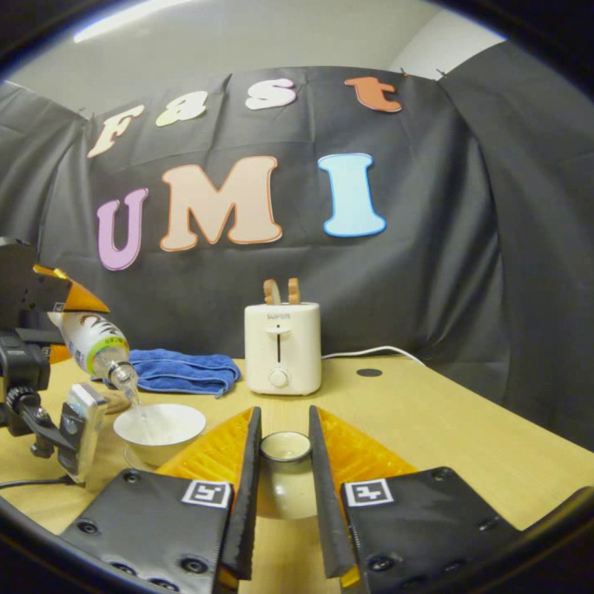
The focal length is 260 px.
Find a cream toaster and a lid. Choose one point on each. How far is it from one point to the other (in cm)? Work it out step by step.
Cream toaster: at (282, 346), depth ≈ 45.0 cm
Lid: at (285, 447), depth ≈ 11.8 cm
Gap in the image plane ≈ 0.9 cm
Depth gap = 45.0 - 11.8 = 33.2 cm
Straight-line distance = √(gap in the image plane² + depth gap²) = √(0.9² + 33.2²) = 33.2 cm
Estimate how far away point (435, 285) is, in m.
0.705
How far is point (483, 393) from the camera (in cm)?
68.2
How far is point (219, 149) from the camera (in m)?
0.779
